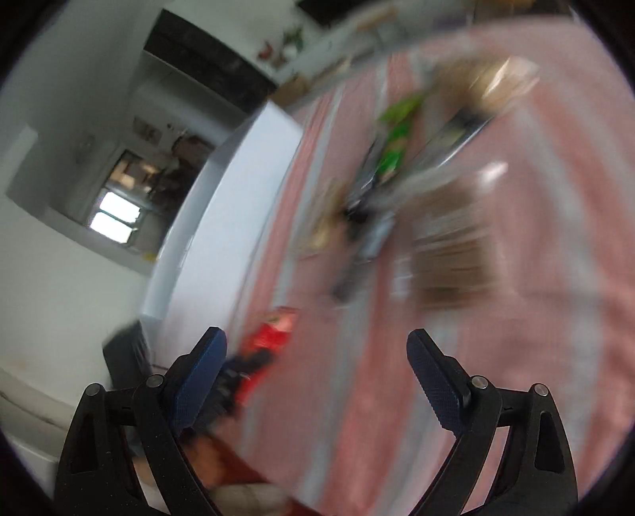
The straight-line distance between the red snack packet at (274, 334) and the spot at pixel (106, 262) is 2.285 metres.
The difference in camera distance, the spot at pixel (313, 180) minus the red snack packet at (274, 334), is 0.071 metres.
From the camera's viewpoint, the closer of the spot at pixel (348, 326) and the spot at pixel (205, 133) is the spot at pixel (348, 326).
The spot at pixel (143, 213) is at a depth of 4.141 metres.
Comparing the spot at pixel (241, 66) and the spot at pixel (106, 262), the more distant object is the spot at pixel (241, 66).
